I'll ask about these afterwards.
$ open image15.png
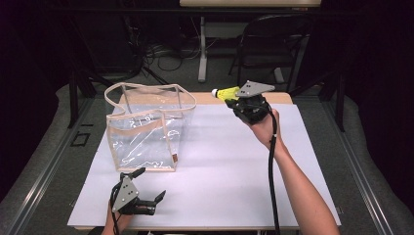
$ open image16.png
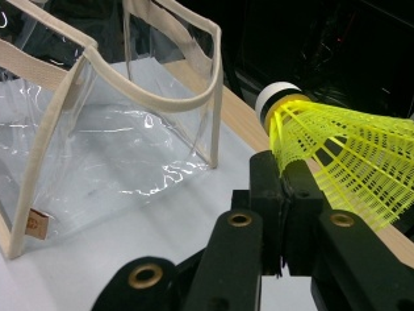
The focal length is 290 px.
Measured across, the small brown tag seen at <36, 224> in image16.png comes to twenty millimetres.
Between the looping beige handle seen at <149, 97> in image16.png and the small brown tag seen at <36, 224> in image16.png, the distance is one hundred ninety-one millimetres.
